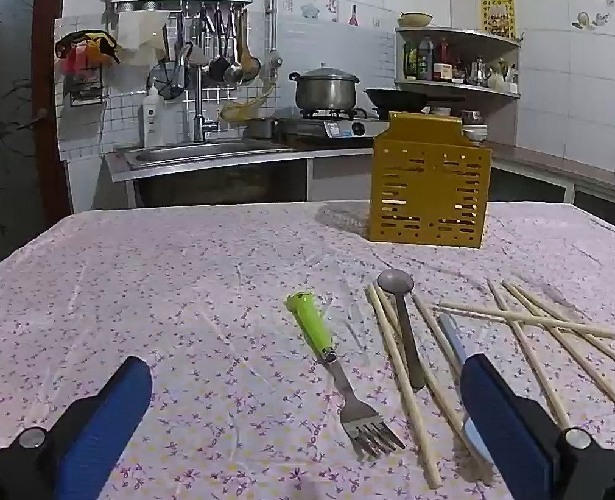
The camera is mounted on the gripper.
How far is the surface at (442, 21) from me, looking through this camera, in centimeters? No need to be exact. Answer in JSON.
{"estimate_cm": 203}

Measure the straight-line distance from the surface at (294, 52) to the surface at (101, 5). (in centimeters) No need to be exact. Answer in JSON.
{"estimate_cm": 91}

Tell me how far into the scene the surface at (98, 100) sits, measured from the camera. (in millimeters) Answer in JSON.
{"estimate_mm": 1106}

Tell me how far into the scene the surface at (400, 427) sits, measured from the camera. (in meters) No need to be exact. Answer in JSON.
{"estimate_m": 0.20}

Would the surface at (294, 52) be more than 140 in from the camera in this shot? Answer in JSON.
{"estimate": false}

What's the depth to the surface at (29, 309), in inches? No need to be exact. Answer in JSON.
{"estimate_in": 11}

